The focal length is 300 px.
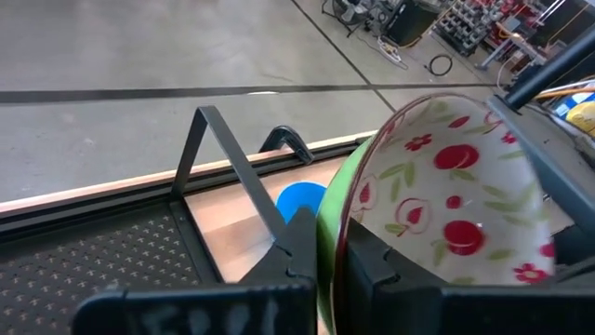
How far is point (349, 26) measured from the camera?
12.338ft

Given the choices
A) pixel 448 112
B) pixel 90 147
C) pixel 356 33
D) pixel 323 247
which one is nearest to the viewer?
pixel 323 247

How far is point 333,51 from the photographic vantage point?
3.116 m

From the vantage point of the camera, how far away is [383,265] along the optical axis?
0.066 m

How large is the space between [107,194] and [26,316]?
116 mm

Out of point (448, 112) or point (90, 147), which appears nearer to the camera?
point (448, 112)

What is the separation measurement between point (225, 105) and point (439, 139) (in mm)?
1800

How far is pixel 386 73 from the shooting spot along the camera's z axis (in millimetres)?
3372

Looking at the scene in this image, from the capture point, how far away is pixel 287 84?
90.70 inches

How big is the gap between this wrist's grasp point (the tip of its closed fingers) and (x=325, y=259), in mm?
26

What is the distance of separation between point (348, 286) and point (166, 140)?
153.2cm

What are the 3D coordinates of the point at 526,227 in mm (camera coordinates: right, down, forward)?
(106, 27, 139)

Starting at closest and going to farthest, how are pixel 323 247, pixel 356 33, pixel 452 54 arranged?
pixel 323 247
pixel 356 33
pixel 452 54

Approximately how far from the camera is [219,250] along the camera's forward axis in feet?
1.124

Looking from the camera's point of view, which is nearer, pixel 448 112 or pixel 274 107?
pixel 448 112

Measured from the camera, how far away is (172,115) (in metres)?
1.572

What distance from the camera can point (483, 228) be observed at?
0.484 ft

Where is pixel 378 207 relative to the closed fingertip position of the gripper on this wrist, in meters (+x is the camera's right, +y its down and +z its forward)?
(0.027, -0.001, 0.033)

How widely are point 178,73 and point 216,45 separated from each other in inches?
21.19

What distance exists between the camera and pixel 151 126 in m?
1.467

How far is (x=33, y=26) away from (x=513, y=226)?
2.173 m

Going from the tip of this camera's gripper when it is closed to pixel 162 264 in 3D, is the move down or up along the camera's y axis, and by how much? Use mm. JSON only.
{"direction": "down", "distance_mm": 76}

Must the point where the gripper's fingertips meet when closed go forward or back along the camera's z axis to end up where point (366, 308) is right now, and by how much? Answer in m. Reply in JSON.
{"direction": "back", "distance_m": 0.046}

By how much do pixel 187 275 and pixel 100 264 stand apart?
7.8 cm

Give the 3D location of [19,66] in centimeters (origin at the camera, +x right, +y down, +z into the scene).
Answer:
(-127.4, -47.2, 135.5)

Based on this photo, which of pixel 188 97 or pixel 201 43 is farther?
pixel 201 43

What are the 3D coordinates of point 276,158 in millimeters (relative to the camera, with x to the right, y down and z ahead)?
(-36, -18, 458)
